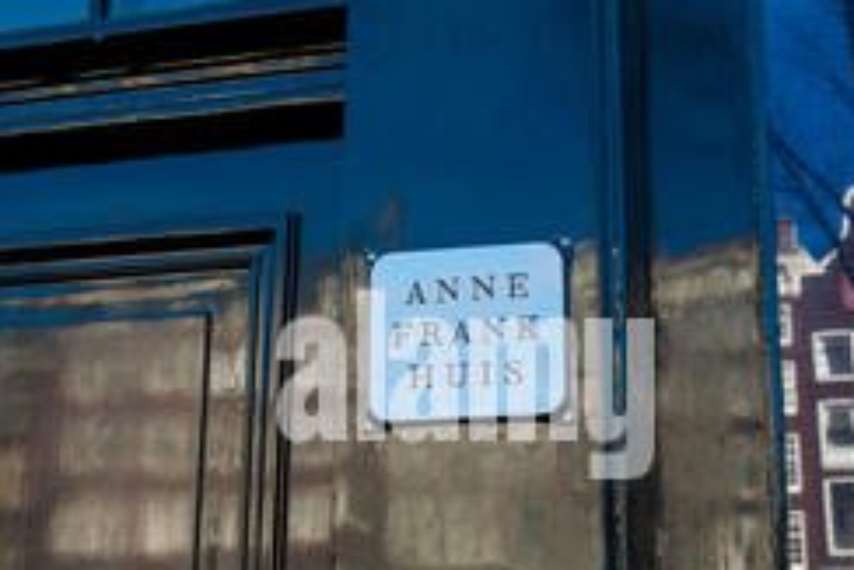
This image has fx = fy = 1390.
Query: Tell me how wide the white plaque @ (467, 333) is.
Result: 22 centimeters
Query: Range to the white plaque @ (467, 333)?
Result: 152 centimeters
